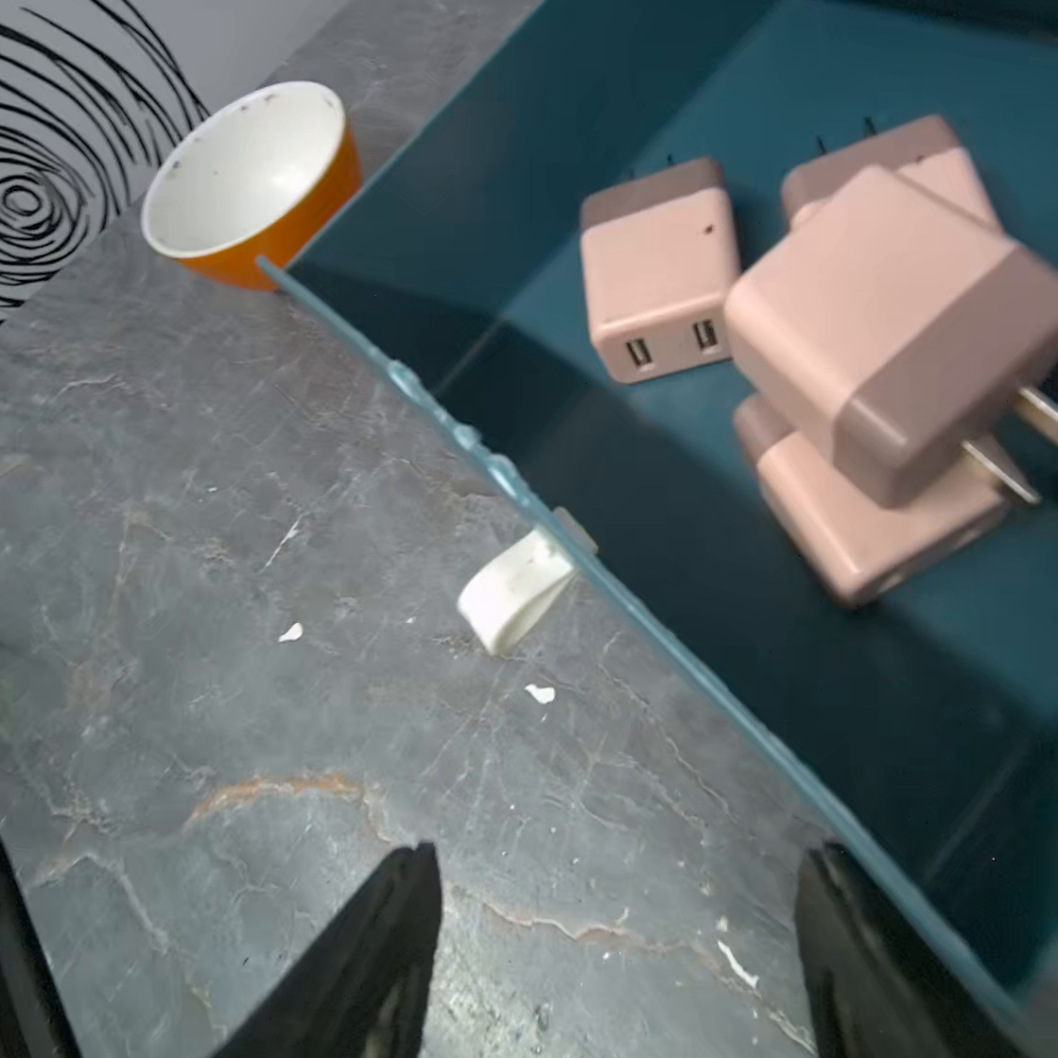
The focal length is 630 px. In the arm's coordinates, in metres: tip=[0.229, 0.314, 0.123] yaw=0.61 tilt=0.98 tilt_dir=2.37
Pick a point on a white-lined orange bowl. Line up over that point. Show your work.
White-lined orange bowl: pixel (251, 181)
Going straight down, the gripper lands at: (720, 876)
Gap right in the picture ≈ -0.242 m
Gap up in the picture ≈ 0.326 m
Picture right, in the arm's axes = (cos(yaw), sin(yaw)) = (cos(0.61), sin(0.61)) = (0.820, 0.573)
Picture up, in the arm's axes = (-sin(yaw), cos(yaw)) = (-0.573, 0.820)
Move = gap right × picture right + gap up × picture up = -0.242 × (0.820, 0.573) + 0.326 × (-0.573, 0.820) = (-0.385, 0.129) m
New position = tip + move = (0.229, 0.314) + (-0.385, 0.129) = (-0.156, 0.443) m
Length of the move = √((-0.385)² + 0.129²) = 0.406 m
Lined up before moving (within 0.02 m)? 0.406 ≥ 0.02, so no
